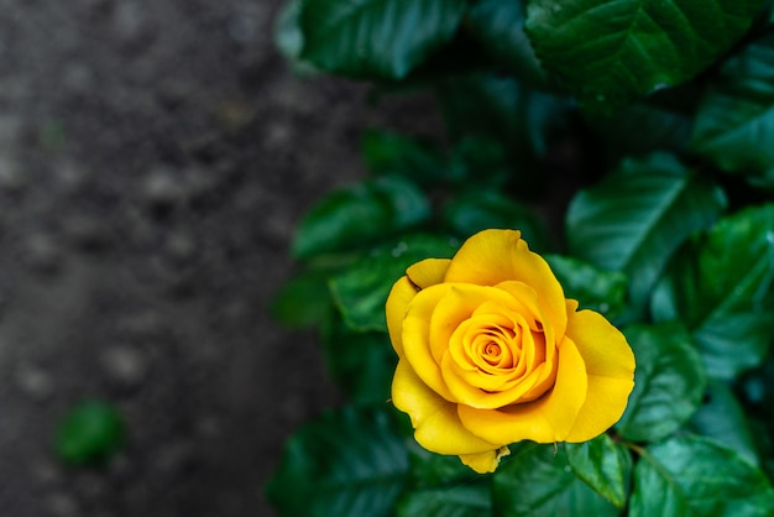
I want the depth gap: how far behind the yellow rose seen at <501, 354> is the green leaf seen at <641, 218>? 174 millimetres
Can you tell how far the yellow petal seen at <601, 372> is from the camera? 448 millimetres
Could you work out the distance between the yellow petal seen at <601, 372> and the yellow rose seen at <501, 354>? 36 millimetres
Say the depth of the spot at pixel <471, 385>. 443 millimetres
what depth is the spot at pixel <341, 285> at 570 millimetres
